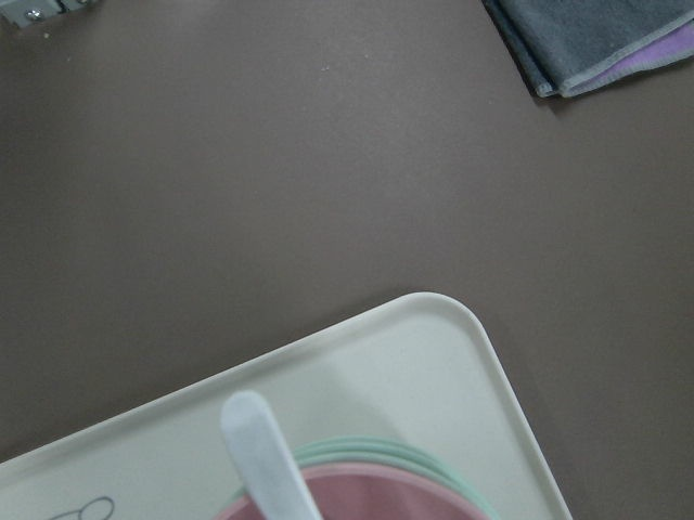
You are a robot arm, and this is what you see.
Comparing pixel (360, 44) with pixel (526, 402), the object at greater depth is pixel (360, 44).
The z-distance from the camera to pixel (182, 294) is 292 millimeters.
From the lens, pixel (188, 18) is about 334 millimeters away.
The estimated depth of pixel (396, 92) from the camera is 319 millimeters.
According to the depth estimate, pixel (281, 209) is 303 millimeters from the camera.
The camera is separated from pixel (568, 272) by 292 millimeters.
